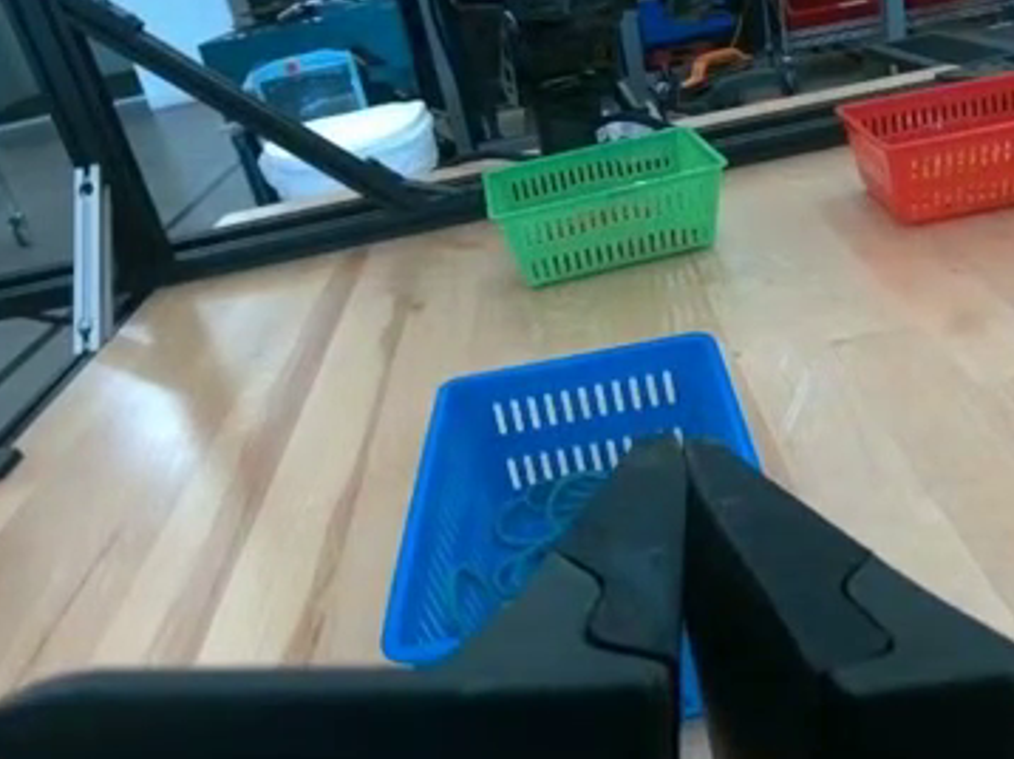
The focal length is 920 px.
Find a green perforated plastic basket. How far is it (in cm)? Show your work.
Pixel: (604, 208)
Opposite edges: (501, 231), (722, 179)
Size in pixels = √((722 - 501)² + (231 - 179)²) = 227 px
True size ≈ 14.1 cm
Depth = focal length × true size / size in pixels = 920 × 14.1 / 227 = 57.1 cm
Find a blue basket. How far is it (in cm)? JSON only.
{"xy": [533, 423], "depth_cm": 37.7}
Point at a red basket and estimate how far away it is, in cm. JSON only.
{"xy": [987, 143], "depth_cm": 53.9}
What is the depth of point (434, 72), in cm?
264.6
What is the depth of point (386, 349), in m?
0.555
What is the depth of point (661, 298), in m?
0.544
